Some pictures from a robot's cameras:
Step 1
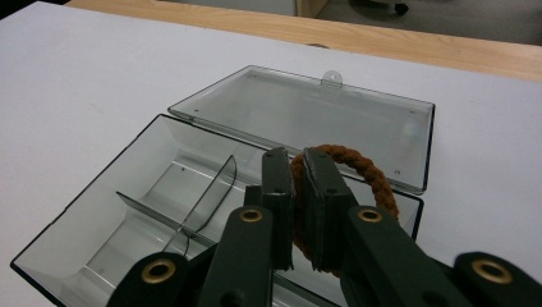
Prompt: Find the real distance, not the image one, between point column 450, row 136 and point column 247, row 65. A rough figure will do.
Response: That's roughly 208 mm.

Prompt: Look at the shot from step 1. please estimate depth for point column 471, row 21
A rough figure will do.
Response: About 1429 mm from the camera.

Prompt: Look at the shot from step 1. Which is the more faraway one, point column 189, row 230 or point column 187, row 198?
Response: It's point column 187, row 198.

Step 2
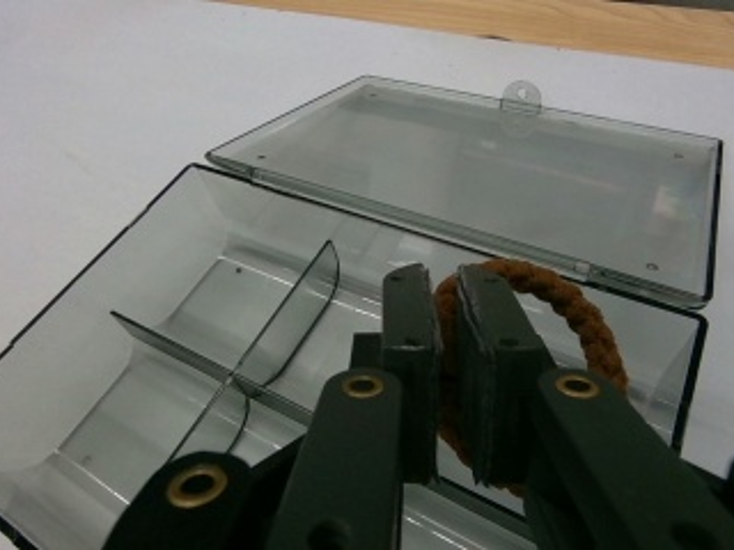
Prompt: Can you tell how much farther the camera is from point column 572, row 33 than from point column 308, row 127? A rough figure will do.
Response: Approximately 45 mm.

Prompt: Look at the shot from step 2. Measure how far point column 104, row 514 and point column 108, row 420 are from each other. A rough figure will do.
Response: approx 33 mm

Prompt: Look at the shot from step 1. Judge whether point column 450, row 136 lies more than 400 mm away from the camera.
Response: no

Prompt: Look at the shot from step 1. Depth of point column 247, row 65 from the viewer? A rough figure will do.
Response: It's roughly 308 mm from the lens.

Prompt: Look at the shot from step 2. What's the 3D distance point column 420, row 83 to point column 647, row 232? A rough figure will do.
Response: Roughly 151 mm in a straight line.

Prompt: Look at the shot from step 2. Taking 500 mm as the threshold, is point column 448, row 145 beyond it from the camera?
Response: no

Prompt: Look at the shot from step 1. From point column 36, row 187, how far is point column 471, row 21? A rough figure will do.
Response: Just about 1863 mm.

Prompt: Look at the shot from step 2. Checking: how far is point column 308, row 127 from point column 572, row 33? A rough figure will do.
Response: Close to 189 mm.

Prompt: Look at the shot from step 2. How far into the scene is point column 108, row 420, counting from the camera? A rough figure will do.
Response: 187 mm or so.

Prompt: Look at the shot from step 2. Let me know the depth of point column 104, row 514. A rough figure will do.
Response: 167 mm, roughly.

